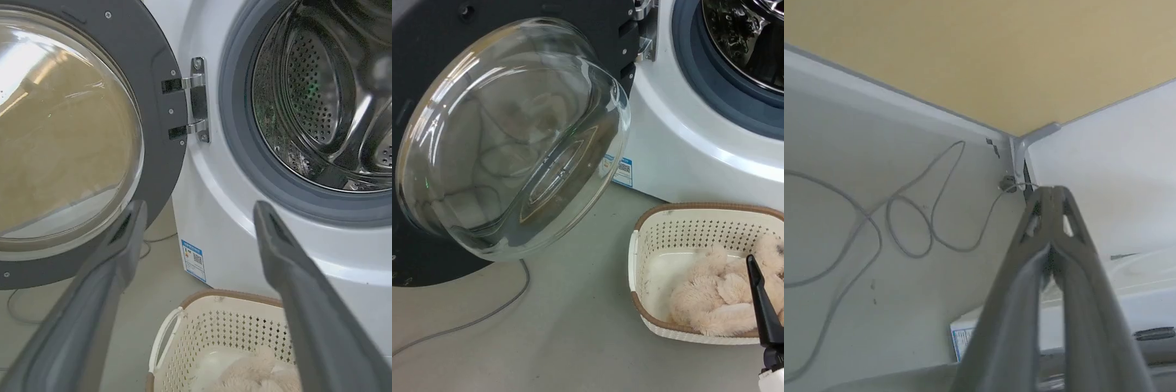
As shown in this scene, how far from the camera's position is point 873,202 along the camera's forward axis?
0.776m

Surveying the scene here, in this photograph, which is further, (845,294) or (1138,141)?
(1138,141)

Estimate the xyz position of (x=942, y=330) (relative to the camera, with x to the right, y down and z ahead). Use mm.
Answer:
(-82, 307, 779)

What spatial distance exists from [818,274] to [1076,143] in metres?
0.894

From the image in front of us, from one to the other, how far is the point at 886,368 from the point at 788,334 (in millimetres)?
183

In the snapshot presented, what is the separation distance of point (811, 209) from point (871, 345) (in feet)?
0.918

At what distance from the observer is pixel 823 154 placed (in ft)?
2.409

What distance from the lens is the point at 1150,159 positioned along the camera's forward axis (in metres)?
0.993

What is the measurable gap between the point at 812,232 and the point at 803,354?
0.206 metres

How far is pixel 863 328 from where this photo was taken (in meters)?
0.664

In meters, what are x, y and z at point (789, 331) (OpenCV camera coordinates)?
(-0.297, 0.215, 0.582)

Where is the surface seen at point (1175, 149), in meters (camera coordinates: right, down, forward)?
(0.646, -0.154, 0.941)

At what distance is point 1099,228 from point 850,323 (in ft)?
2.626

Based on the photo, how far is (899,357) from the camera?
689mm

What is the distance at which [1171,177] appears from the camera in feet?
3.113

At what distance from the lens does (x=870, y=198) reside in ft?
2.539

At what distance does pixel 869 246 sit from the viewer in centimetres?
73.3

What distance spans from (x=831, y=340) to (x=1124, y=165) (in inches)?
36.93

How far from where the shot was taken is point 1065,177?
117.9 cm
